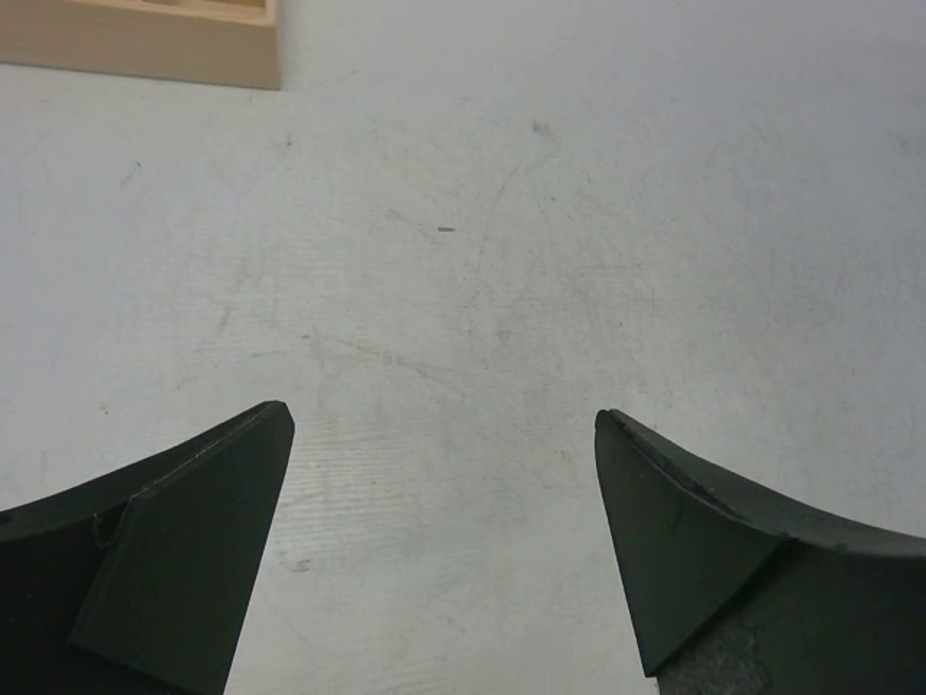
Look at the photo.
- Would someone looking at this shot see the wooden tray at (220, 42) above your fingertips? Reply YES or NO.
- YES.
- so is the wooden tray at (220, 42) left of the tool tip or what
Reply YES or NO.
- YES
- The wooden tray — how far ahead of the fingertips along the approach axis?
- 30.1 cm along the approach axis.
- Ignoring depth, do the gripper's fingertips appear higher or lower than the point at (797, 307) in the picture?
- The gripper's fingertips are lower in the picture.
